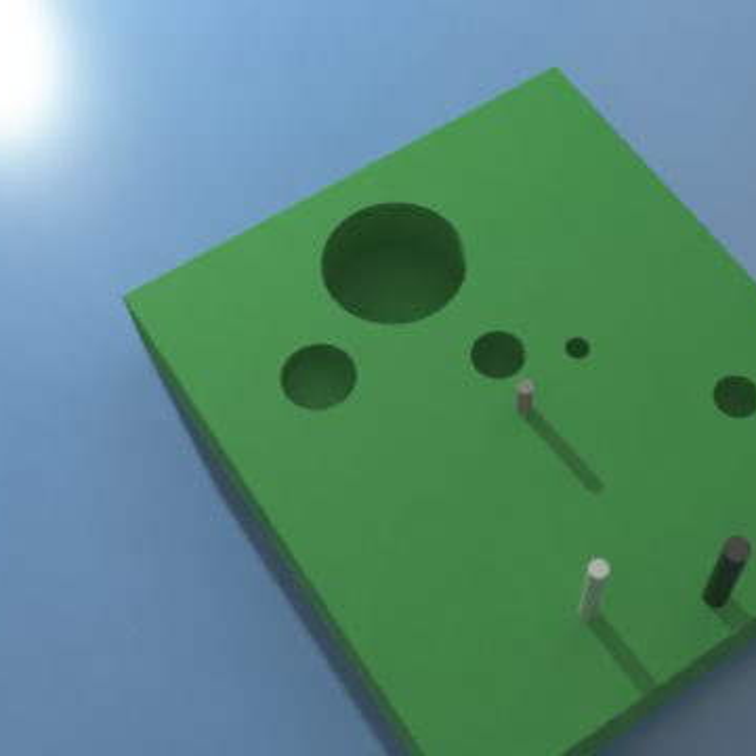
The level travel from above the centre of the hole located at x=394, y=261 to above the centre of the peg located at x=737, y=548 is 163 millimeters.
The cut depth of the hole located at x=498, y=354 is 12 millimeters.
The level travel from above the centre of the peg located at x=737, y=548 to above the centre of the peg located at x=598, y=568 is 40 millimeters.
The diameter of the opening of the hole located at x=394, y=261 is 52 millimeters.
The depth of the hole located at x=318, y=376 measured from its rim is 10 millimeters.
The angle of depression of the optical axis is 61°.
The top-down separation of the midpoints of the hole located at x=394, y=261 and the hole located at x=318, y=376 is 53 millimeters.
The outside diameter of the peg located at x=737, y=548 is 8 millimeters.
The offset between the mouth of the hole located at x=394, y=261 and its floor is 28 millimeters.
